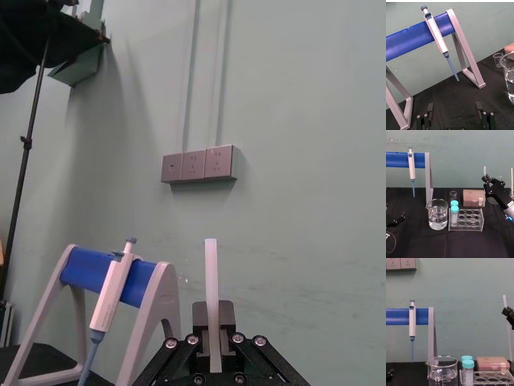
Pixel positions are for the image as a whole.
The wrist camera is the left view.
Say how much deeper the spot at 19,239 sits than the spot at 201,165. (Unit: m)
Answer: About 0.82m.
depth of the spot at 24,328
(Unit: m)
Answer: About 1.52m.
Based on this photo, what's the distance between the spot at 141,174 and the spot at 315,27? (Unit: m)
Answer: About 0.69m.
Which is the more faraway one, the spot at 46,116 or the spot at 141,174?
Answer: The spot at 46,116.
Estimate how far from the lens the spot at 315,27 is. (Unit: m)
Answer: About 0.79m.
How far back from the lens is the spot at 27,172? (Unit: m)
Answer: About 1.80m.
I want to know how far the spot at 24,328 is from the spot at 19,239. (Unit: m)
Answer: About 0.47m.
